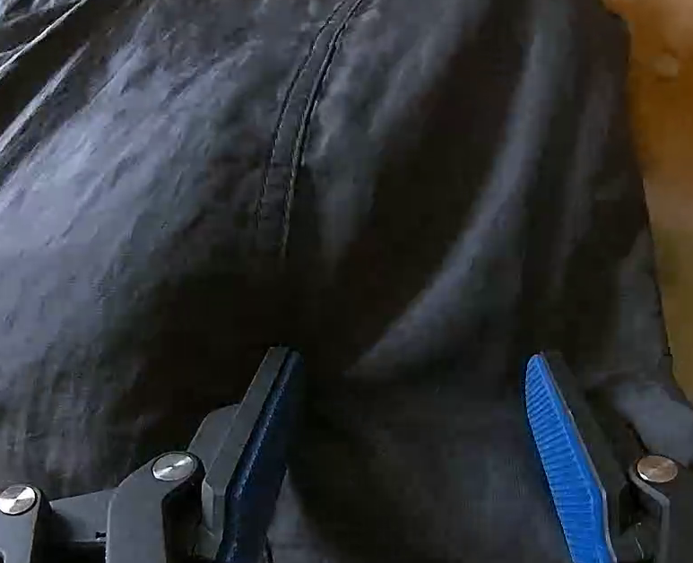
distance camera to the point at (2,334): 13.8 centimeters.
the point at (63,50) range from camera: 21.0 centimeters.
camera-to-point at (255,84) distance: 17.2 centimeters.
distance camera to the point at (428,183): 15.0 centimeters.
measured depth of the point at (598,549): 6.6 centimeters.
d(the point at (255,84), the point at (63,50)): 11.0 centimeters.
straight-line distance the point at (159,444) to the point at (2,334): 5.8 centimeters.
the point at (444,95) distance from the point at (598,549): 13.2 centimeters.
